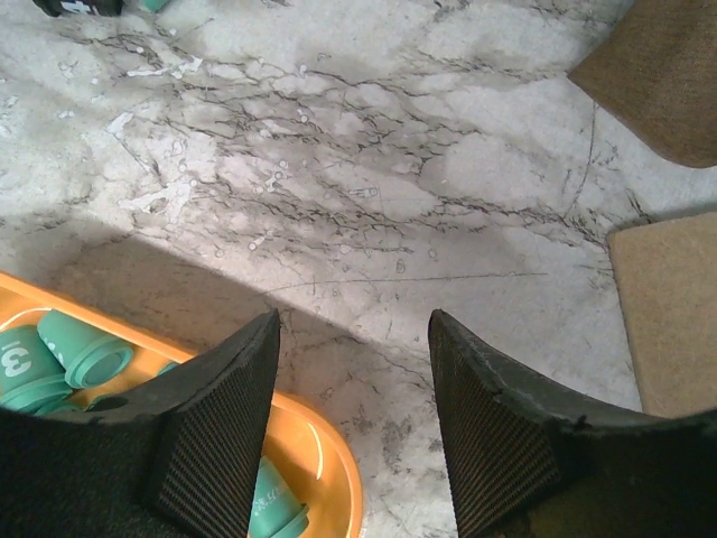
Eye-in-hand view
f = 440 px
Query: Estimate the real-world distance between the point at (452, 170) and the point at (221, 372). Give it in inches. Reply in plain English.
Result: It comes to 8.9 in.
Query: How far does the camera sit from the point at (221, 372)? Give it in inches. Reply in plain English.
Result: The camera is 3.7 in from the point at (221, 372).
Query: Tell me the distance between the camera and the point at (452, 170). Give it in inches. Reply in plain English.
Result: Roughly 11.1 in.
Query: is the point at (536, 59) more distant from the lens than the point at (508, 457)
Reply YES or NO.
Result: YES
